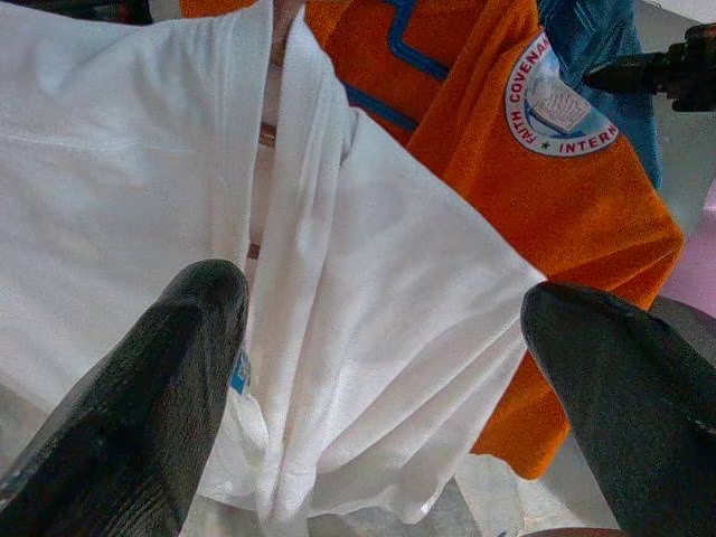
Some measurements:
<question>Quick one: how much further out is point <266, 280> than point <224, 263>?
A) 13.3 cm
B) 20.1 cm</question>
<answer>A)</answer>
<question>What's the distance to point <495, 198> from the camera position?
A) 56.6 cm
B) 32.3 cm
C) 18.4 cm</question>
<answer>B)</answer>
<question>Which object lies further away from the lens, point <601, 47> or point <346, 201>?
A) point <601, 47>
B) point <346, 201></question>
<answer>A)</answer>
<question>Camera distance of point <669, 426>?
A) 9.7 cm
B) 6.4 cm</question>
<answer>B)</answer>
